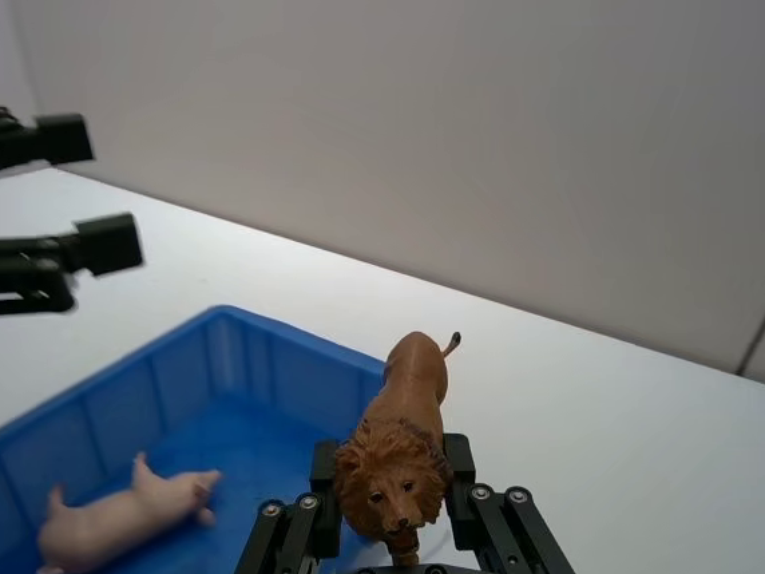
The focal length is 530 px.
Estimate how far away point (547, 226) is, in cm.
48.9
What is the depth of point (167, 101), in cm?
63.9
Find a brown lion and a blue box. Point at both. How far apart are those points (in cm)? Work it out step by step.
Brown lion: at (404, 443), depth ~ 14.6 cm
Blue box: at (238, 353), depth ~ 37.9 cm
Gap in the image plane ~ 10.7 cm
Depth gap = 37.9 - 14.6 = 23.3 cm
Straight-line distance = sqrt(gap in the image plane**2 + depth gap**2) = sqrt(10.7**2 + 23.3**2) = 25.6 cm
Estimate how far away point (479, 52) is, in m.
0.453
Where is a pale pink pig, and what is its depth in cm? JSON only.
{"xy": [118, 519], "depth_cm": 27.2}
